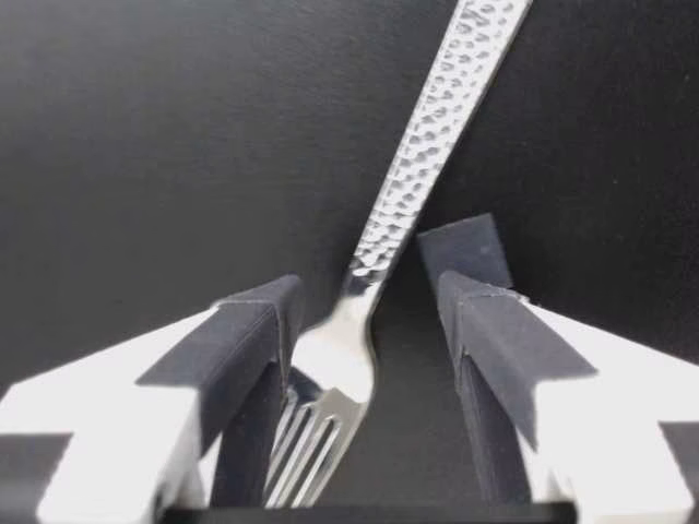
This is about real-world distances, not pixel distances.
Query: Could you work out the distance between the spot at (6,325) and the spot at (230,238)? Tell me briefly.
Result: Estimated: 8 centimeters.
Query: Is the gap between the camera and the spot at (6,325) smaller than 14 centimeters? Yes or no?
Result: No
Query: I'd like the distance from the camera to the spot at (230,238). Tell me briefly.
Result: About 18 centimeters.
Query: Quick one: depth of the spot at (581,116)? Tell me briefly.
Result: Roughly 15 centimeters.
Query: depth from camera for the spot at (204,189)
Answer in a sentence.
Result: The depth is 18 centimeters.
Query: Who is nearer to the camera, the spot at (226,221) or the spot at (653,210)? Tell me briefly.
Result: Going with the spot at (653,210).
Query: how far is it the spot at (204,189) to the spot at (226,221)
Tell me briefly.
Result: Roughly 1 centimeter in a straight line.
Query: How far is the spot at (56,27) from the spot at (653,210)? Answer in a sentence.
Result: It comes to 15 centimeters.
